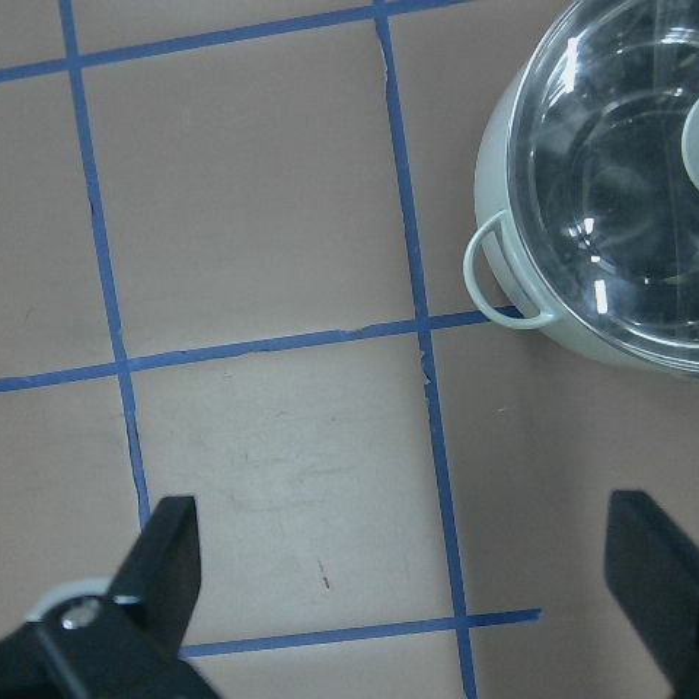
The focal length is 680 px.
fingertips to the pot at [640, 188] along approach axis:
12.4 inches
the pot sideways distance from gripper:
6.7 inches to the right
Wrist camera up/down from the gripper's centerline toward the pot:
Up
